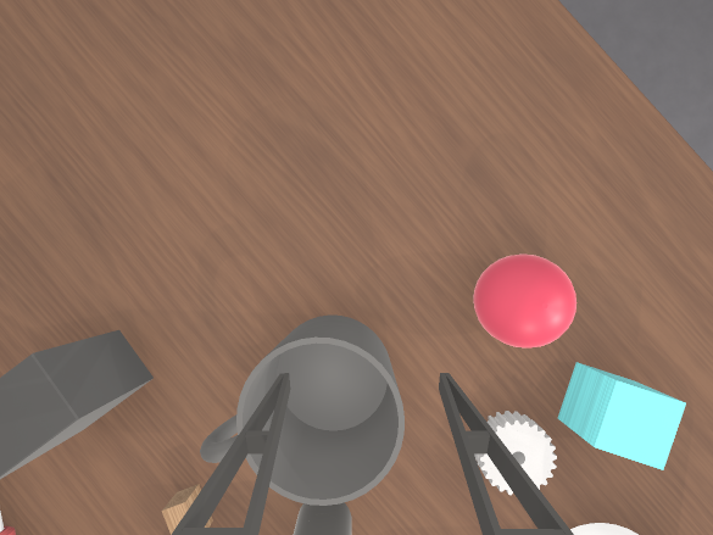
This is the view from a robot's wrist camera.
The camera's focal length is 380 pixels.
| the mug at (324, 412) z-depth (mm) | 260 |
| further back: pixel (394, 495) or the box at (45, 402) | pixel (394, 495) |
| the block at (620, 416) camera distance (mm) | 220 |
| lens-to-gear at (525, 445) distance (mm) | 245 |
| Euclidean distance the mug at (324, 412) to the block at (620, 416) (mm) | 179 |
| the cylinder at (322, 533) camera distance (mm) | 226 |
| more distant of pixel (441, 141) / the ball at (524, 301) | pixel (441, 141) |
